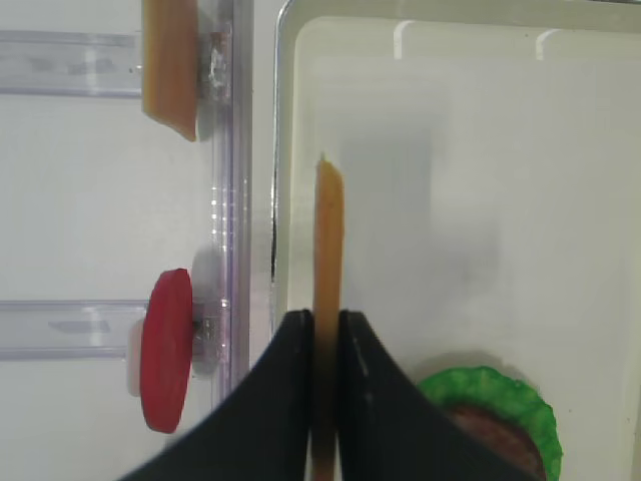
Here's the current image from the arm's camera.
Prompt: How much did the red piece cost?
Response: I can't tell its price from a photo.

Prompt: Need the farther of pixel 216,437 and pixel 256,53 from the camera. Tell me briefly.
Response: Pixel 256,53 sits farther back.

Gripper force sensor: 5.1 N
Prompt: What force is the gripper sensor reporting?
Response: 5.1 N

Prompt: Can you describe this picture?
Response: A close view from above shows a dark gripper with a long orange-tan finger over a white bin holding a round brown item with a green frilly edge, next to a clear divided container with a red piece and a tan piece in it.

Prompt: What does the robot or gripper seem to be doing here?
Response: Probably picking up or sorting toy-like food pieces

